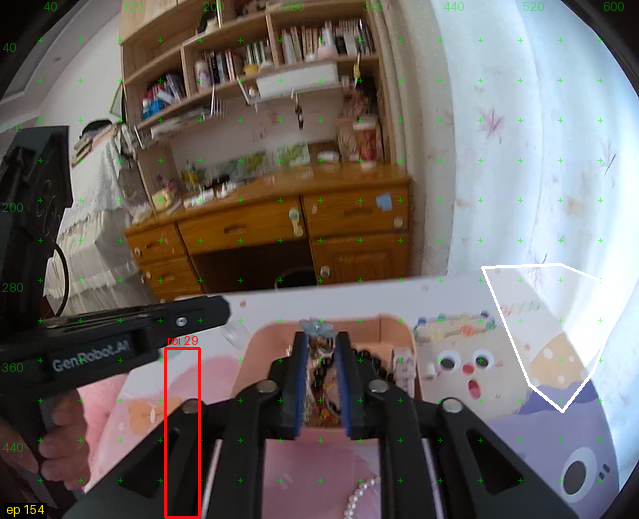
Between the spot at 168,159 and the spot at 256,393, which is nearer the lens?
the spot at 256,393
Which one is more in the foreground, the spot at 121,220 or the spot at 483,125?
the spot at 483,125
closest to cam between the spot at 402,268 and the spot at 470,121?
the spot at 470,121
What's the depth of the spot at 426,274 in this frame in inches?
27.2in
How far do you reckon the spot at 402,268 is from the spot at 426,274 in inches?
6.4in
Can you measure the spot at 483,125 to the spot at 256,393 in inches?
18.4in
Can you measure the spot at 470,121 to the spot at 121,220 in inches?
54.4in
